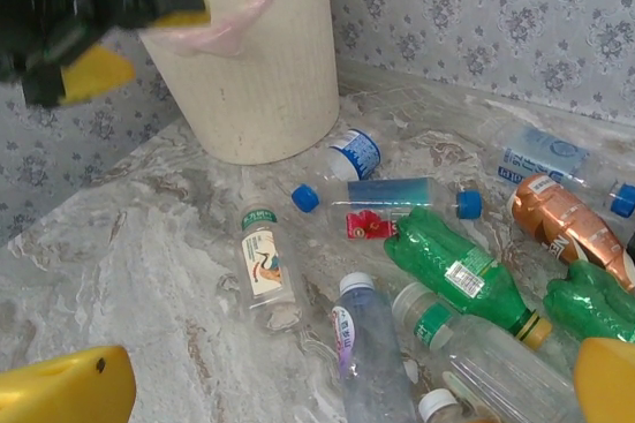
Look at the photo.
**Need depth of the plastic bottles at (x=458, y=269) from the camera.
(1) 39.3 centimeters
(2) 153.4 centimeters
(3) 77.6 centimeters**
1

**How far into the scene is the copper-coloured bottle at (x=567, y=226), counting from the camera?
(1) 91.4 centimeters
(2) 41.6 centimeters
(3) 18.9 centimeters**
2

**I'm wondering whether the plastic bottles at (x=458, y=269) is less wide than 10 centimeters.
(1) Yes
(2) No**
1

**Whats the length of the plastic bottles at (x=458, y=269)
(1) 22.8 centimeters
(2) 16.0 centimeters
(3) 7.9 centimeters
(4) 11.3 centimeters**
2

